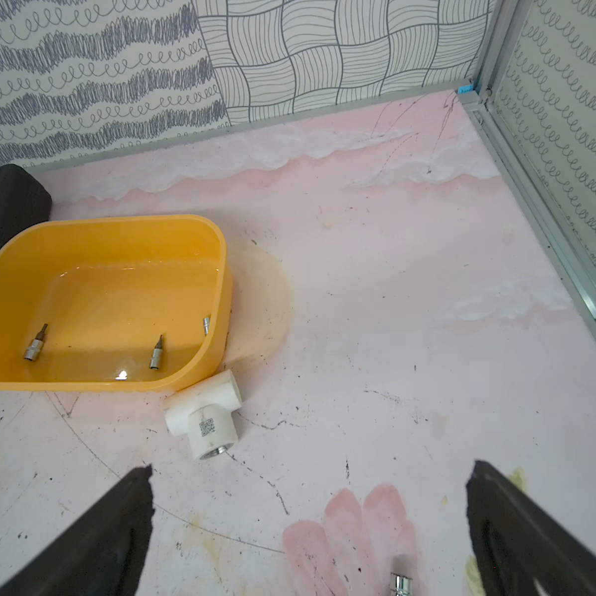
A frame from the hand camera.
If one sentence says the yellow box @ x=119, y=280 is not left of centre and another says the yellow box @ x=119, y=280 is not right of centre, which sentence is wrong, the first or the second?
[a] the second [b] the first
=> b
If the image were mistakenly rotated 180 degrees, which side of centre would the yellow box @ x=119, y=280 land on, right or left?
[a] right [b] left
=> a
